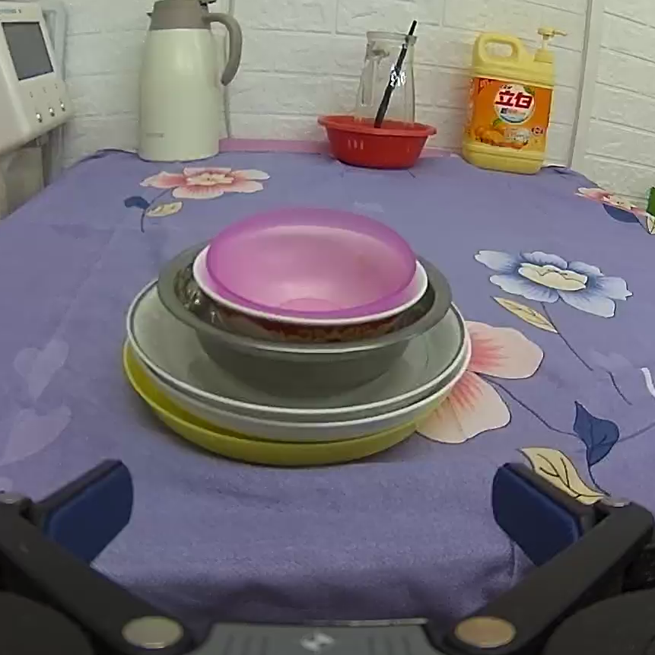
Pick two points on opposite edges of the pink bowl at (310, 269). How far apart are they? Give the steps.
True size ≈ 9.9 cm
Edge pixels: (206, 260), (415, 267)
Size in the image = √((415 − 206)² + (267 − 260)²) = 209 px
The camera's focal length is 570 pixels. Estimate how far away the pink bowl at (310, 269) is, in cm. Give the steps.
Distance from the camera = focal length × true size / size in the image = 570 × 9.9 / 209 = 27.0 cm
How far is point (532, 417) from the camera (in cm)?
28.6
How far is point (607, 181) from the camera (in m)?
1.046
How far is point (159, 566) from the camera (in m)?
0.189
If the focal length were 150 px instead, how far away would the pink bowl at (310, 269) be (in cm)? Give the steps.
Distance from the camera = focal length × true size / size in the image = 150 × 9.9 / 209 = 7.1 cm
